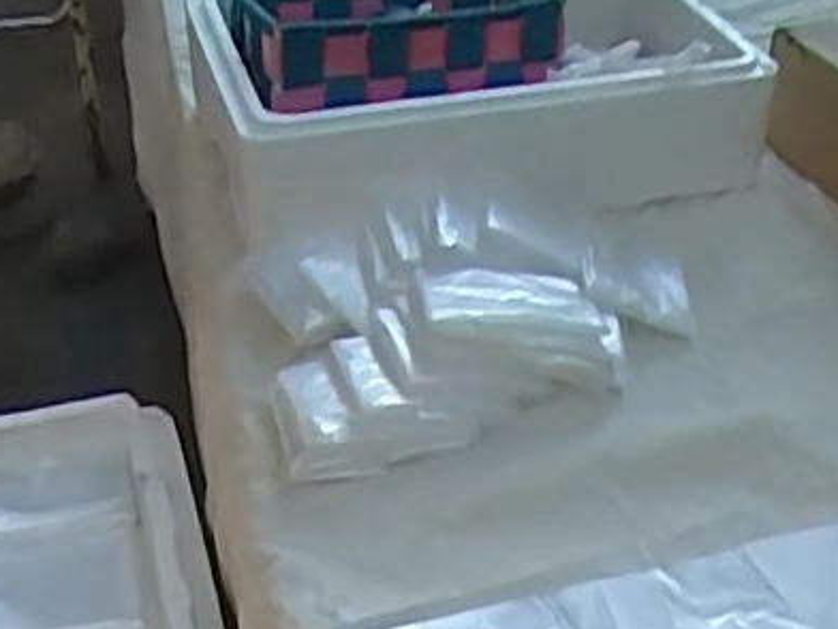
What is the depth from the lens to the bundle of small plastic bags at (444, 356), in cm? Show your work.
Edges: (269, 395), (682, 272)
Actual size across the line of sight ≈ 22.0 cm
Size in pixels = sqrt((682 - 269)^2 + (395 - 272)^2) = 431 px
Focal length ≈ 1290 px
Distance = focal length * actual size / size in pixels = 1290 * 22.0 / 431 = 65.8 cm
